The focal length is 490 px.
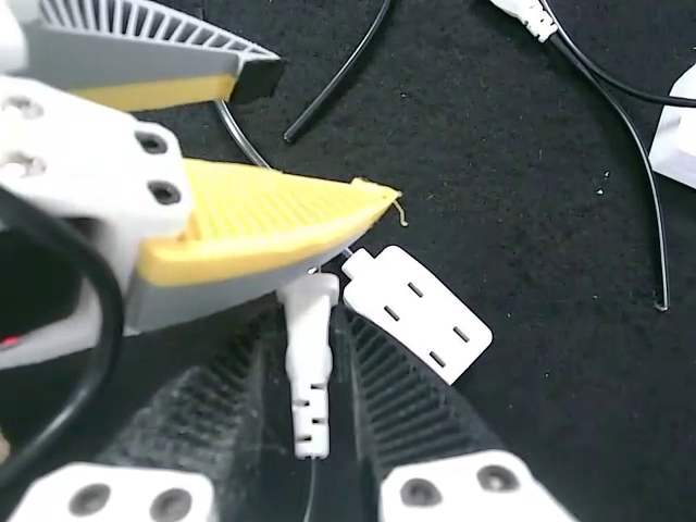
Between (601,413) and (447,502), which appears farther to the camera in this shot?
(601,413)

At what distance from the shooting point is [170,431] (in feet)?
0.276

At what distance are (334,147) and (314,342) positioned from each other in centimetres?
10.9

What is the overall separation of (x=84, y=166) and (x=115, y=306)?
0.023m

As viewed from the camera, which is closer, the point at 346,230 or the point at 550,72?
the point at 346,230

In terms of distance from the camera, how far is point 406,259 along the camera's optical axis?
0.177 meters

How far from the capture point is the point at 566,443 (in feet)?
0.593

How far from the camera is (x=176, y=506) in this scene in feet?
0.236

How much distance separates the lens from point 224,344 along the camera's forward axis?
107 mm

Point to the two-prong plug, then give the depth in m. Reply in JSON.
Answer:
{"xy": [307, 371], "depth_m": 0.114}

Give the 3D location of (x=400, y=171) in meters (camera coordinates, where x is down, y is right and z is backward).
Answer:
(-0.034, 0.024, -0.202)

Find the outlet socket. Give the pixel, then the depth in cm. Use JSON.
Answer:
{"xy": [419, 310], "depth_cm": 17.1}

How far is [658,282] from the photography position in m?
0.196

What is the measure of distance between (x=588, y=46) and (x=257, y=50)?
0.165 metres

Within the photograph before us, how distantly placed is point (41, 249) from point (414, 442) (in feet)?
0.211

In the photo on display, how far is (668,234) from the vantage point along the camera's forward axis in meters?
0.201

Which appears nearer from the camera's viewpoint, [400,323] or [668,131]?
[400,323]

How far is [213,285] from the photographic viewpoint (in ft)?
0.282

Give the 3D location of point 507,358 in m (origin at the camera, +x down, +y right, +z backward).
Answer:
(0.039, 0.062, -0.187)
